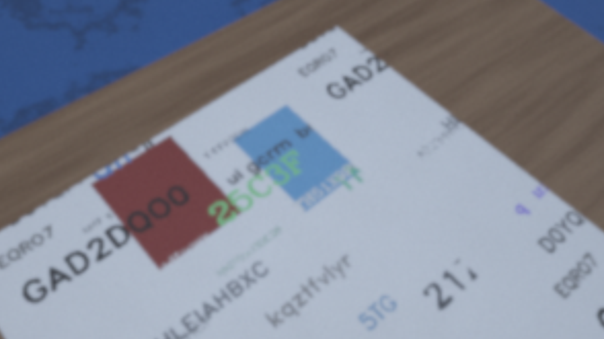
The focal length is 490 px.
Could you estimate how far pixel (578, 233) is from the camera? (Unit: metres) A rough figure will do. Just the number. 0.16
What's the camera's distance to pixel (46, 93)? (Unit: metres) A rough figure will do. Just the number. 0.26
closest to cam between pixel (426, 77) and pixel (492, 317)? pixel (492, 317)
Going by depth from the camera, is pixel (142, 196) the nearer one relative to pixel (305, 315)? no
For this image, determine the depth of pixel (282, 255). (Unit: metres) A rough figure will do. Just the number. 0.16
